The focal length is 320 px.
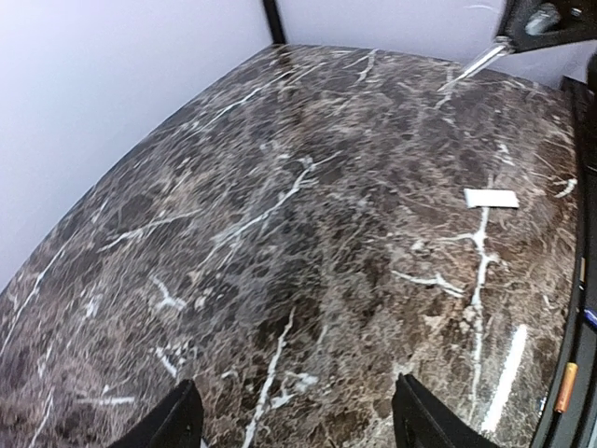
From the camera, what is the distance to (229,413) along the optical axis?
23.5 cm

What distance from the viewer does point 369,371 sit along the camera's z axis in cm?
23.5

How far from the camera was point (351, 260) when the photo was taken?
0.305m

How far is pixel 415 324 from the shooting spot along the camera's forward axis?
0.821 feet

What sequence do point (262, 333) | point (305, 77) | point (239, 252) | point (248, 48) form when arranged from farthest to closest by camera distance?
point (248, 48)
point (305, 77)
point (239, 252)
point (262, 333)

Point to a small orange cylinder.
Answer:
[565, 387]

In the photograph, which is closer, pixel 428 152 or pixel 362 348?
pixel 362 348

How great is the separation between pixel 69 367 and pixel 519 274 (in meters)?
0.495

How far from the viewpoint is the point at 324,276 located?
30.1 centimetres

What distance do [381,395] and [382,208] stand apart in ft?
0.631

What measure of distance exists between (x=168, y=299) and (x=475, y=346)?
0.304 m

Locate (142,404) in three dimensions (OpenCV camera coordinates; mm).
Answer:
(-143, 172, 251)

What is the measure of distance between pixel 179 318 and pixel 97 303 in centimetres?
13.1

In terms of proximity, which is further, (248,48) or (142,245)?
(248,48)

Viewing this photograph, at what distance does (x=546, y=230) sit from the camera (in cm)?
26.7

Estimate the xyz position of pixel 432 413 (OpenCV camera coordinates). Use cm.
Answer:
(3.6, 4.7, 6.6)

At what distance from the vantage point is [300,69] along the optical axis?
1.973 ft

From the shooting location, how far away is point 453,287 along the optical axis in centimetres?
26.1
